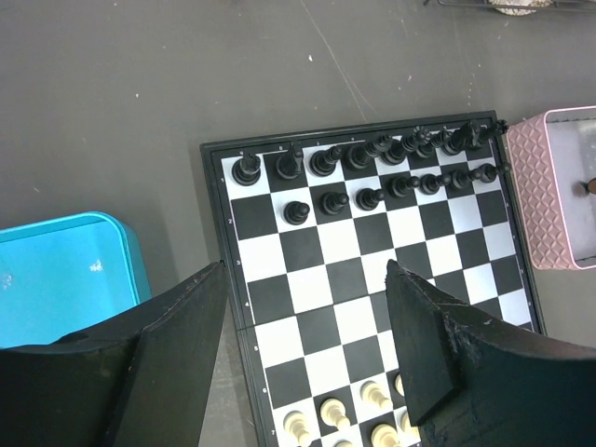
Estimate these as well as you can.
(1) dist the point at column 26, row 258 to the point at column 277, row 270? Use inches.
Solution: 7.7
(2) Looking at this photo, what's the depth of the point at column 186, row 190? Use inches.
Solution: 12.5
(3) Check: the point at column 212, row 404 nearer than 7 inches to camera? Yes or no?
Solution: no
